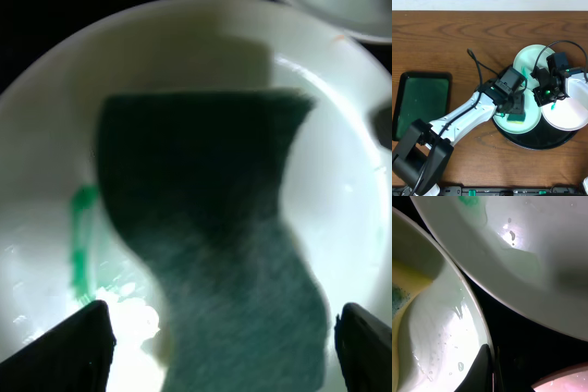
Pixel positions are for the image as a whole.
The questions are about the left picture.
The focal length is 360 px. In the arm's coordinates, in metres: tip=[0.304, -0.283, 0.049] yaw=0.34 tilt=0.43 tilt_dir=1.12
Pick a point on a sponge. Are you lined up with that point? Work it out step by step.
Sponge: at (213, 218)
Where the gripper would land: (200, 289)
Offset right in the image ~ 0.003 m
Offset up in the image ~ 0.024 m
Image right, in the arm's axes = (cos(yaw), sin(yaw)) = (cos(0.34), sin(0.34)) = (0.943, 0.333)
Image up, in the arm's axes = (-sin(yaw), cos(yaw)) = (-0.333, 0.943)
Move = offset right * image right + offset up * image up = 0.003 * (0.943, 0.333) + 0.024 * (-0.333, 0.943) = (-0.005, 0.024) m
Goal = tip + move = (0.304, -0.283) + (-0.005, 0.024) = (0.299, -0.259) m
Distance to move = sqrt((-0.005)**2 + 0.024**2) = 0.025 m
Lined up (within 0.02 m)? 0.025 >= 0.02, so no
